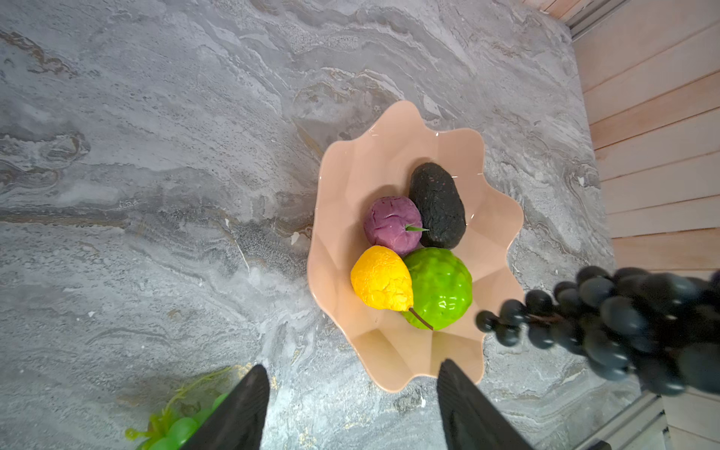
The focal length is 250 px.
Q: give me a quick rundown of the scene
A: A scalloped peach bowl holding four fake-looking fruits, in purple, black, yellow and green, sits on a grey marbled surface. A bunch of dark grapes is at the right edge and part of a green bunch is at the lower left. Two dark gripper fingertips show at the bottom, and there's pale wood planking on the right.
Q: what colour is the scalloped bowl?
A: It's a pale peach or beige colour.
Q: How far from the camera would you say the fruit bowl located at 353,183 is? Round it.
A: ~25 cm
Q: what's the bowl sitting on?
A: The bowl is on a grey marble-patterned surface.
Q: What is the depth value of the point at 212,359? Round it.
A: ~21 cm
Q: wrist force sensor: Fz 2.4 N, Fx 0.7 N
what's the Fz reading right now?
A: Fz is reading 2.4 N.
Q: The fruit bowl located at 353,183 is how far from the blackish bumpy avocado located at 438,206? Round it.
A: ~9 cm
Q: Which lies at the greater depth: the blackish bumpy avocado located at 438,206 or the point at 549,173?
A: the point at 549,173
